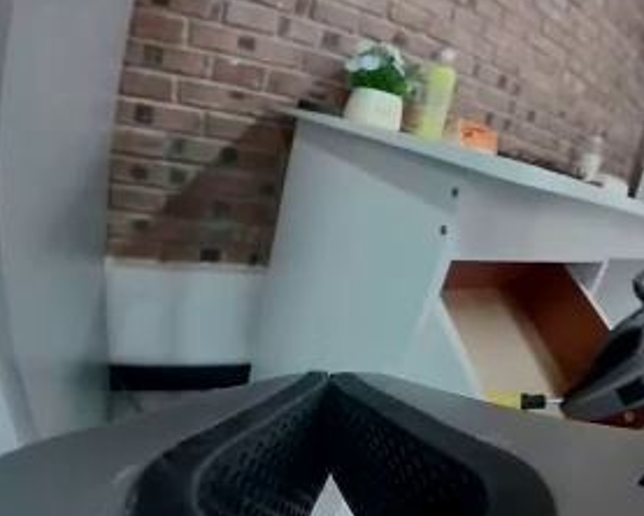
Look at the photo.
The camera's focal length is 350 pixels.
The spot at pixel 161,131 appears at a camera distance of 64.9 centimetres.
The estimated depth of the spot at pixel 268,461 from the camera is 8.4 centimetres.
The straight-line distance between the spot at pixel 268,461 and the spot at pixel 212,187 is 72.3 centimetres.
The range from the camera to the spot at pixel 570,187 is 22.2 centimetres.
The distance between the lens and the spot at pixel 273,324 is 73.9 centimetres.
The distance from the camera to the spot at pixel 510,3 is 78.4 centimetres.
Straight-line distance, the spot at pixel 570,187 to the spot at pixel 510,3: 94.6 centimetres.
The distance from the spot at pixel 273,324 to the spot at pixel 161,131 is 46.1 centimetres.
